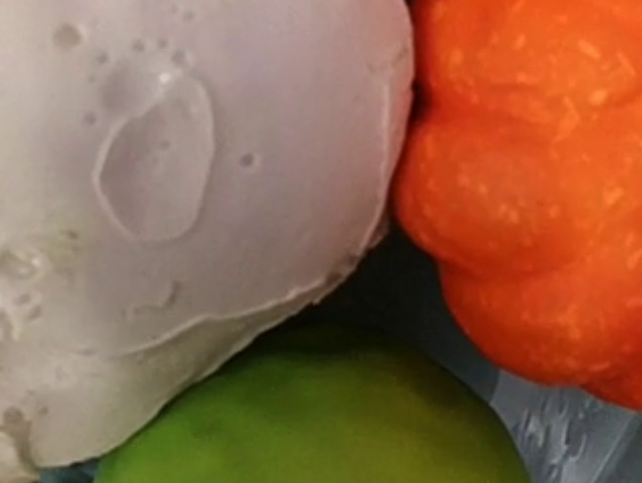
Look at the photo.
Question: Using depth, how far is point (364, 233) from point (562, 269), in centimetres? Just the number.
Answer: 2.5

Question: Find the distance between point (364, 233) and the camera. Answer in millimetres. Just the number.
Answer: 87

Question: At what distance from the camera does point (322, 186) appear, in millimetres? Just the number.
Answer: 76

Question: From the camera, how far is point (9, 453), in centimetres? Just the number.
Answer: 7.6

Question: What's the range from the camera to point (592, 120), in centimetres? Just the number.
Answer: 7.0

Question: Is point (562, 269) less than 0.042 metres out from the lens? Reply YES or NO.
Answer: NO

